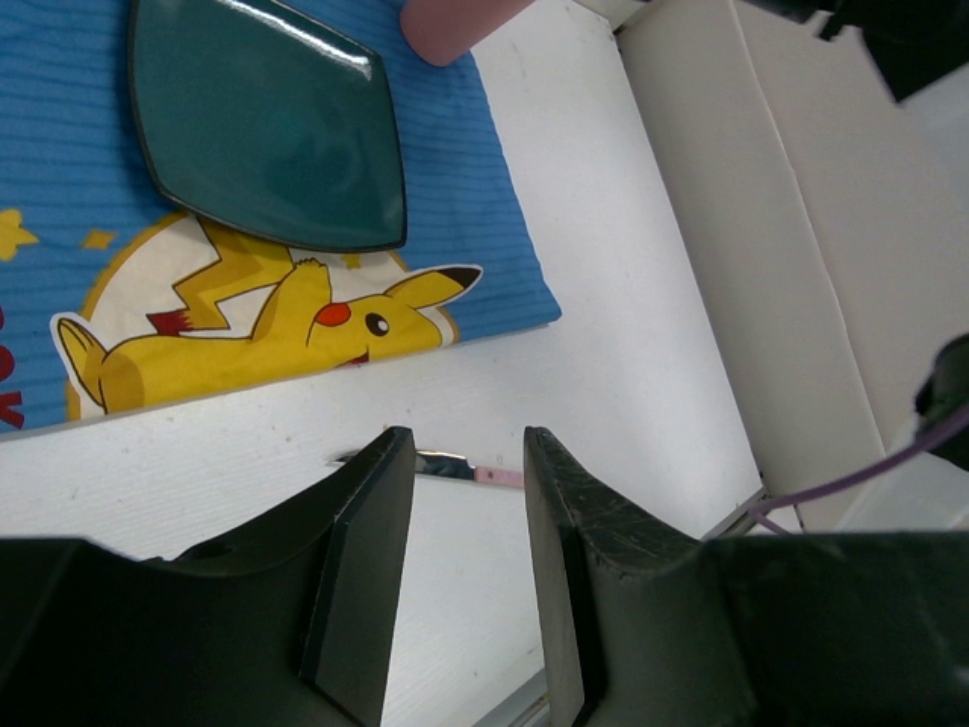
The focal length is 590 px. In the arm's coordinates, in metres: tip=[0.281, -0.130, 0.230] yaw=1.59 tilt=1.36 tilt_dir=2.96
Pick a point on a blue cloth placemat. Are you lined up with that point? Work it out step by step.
Blue cloth placemat: at (123, 288)
Spot straight below the gripper: (187, 529)
Gap right in the image ≈ -0.055 m
Gap up in the image ≈ 0.118 m
Image right, in the arm's axes = (cos(yaw), sin(yaw)) = (cos(1.59), sin(1.59)) = (-0.019, 1.000)
Image up, in the arm's axes = (-sin(yaw), cos(yaw)) = (-1.000, -0.019)
Move = gap right · image right + gap up · image up = -0.055 · (-0.019, 1.000) + 0.118 · (-1.000, -0.019) = (-0.117, -0.057) m
New position = tip + move = (0.281, -0.130) + (-0.117, -0.057) = (0.164, -0.187) m
Length of the move = √((-0.117)² + (-0.057)²) = 0.130 m
Lined up (within 0.02 m)? 0.130 ≥ 0.02, so no
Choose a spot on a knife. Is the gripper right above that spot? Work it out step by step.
Knife: at (445, 465)
Spot straight below the gripper: (187, 529)
Gap right in the image ≈ 0.168 m
Gap up in the image ≈ 0.061 m
Image right, in the arm's axes = (cos(yaw), sin(yaw)) = (cos(1.59), sin(1.59)) = (-0.019, 1.000)
Image up, in the arm's axes = (-sin(yaw), cos(yaw)) = (-1.000, -0.019)
Move = gap right · image right + gap up · image up = 0.168 · (-0.019, 1.000) + 0.061 · (-1.000, -0.019) = (-0.064, 0.167) m
New position = tip + move = (0.281, -0.130) + (-0.064, 0.167) = (0.217, 0.037) m
Length of the move = √((-0.064)² + 0.167²) = 0.179 m
Lined up (within 0.02 m)? 0.179 ≥ 0.02, so no
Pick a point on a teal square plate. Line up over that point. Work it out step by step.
Teal square plate: at (267, 127)
Spot straight below the gripper: (187, 529)
Gap right in the image ≈ -0.001 m
Gap up in the image ≈ 0.255 m
Image right, in the arm's axes = (cos(yaw), sin(yaw)) = (cos(1.59), sin(1.59)) = (-0.019, 1.000)
Image up, in the arm's axes = (-sin(yaw), cos(yaw)) = (-1.000, -0.019)
Move = gap right · image right + gap up · image up = -0.001 · (-0.019, 1.000) + 0.255 · (-1.000, -0.019) = (-0.255, -0.006) m
New position = tip + move = (0.281, -0.130) + (-0.255, -0.006) = (0.026, -0.136) m
Length of the move = √((-0.255)² + (-0.006)²) = 0.255 m
Lined up before the move (within 0.02 m)? 0.255 ≥ 0.02, so no
